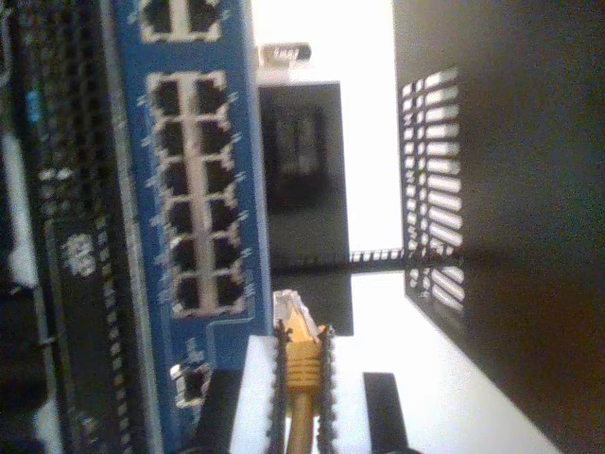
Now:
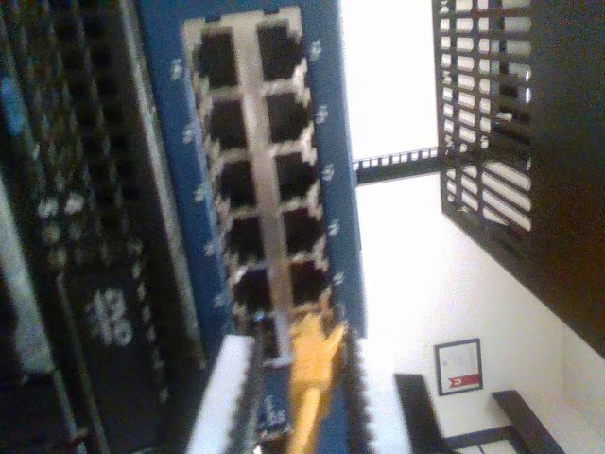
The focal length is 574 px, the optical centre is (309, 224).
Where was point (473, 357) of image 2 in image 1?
out of view
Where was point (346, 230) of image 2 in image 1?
[247, 216]
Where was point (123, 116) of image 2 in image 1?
[103, 122]
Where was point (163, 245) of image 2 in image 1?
[119, 208]
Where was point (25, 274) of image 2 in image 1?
[26, 216]
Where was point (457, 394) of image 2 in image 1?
out of view
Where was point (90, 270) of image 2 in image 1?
[69, 219]
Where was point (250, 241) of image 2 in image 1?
[180, 218]
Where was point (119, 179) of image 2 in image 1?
[96, 161]
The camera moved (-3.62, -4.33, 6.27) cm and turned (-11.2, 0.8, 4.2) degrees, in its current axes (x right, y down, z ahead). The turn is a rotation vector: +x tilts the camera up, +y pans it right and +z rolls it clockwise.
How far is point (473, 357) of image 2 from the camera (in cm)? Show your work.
Same point in image 1: out of view, so can't triangulate
Estimated depth ≈ 264.8 cm
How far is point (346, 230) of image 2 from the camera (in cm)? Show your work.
Same point in image 1: (247, 216)
Lens distortion: small
Corrected for the turn = (247, 216) rotated by (11.2, -0.8, -4.2) degrees = (233, 107)
Parallax in y = 107 − 230 = -123 px
Pixels from centre = 107 − 224 = -117 px
Depth = (focal length × move down − pixels from centre × move ahead) ÷ parallax = (574 × (-4.33) − (-117) × 6.27) ÷ (-123) = (-2485.42 − (-733.59)) ÷ (-123) = -1751.83 ÷ (-123) = 14.2 cm
